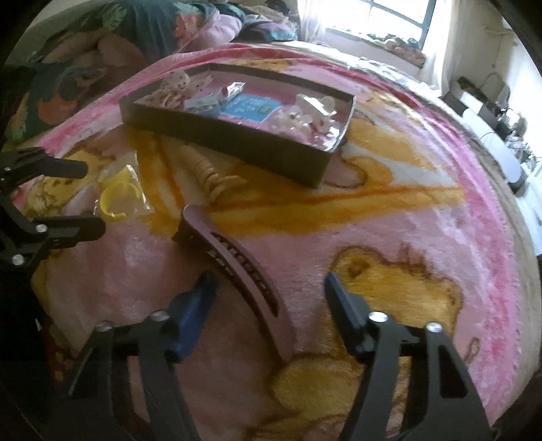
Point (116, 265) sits 12 centimetres from the camera.
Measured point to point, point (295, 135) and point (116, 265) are 18 centimetres apart.
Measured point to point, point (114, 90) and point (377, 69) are 132 centimetres apart.
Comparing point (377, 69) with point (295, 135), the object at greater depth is point (377, 69).
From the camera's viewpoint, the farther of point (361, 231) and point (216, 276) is point (361, 231).
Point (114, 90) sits 34 centimetres from the camera.
